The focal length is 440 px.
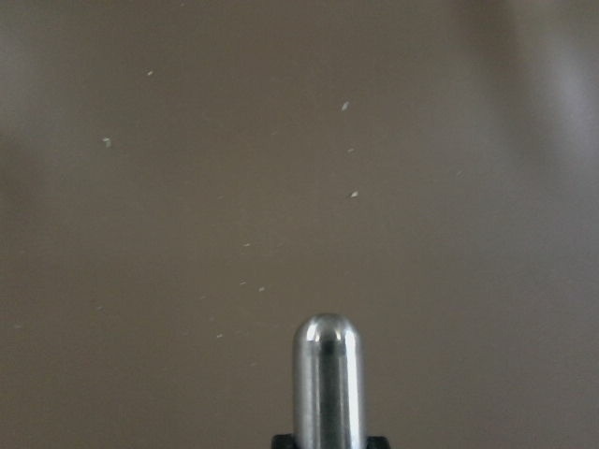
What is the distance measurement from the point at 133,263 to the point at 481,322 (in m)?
0.233

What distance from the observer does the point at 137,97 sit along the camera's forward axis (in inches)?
12.41

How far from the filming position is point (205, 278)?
0.287m

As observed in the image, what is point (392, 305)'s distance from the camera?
0.288 m

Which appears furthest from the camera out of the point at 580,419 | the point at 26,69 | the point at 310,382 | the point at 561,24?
the point at 561,24

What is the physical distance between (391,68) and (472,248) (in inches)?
5.79

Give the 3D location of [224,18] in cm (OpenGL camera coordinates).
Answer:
(-5.8, 16.1, -33.5)

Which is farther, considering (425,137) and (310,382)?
(425,137)

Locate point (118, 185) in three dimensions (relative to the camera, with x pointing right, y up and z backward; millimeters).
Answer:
(-125, 28, -299)

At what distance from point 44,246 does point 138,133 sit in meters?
0.099

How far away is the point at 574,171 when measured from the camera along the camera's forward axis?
1.043ft

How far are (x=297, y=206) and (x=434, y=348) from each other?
13.1 centimetres

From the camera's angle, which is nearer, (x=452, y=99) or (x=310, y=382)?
(x=310, y=382)

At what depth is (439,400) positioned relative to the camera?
0.903 ft

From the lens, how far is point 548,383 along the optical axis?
28.0 cm

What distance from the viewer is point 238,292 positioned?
0.286 m

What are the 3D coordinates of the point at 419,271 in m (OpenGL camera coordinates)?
(0.081, -0.030, -0.295)

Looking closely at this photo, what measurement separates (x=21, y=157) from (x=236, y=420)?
229mm

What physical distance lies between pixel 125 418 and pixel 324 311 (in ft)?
0.454

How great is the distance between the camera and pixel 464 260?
29.8cm

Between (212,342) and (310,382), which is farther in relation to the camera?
(212,342)

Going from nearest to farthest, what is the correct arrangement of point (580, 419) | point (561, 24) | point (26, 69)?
1. point (580, 419)
2. point (26, 69)
3. point (561, 24)

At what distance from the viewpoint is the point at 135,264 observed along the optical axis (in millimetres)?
287
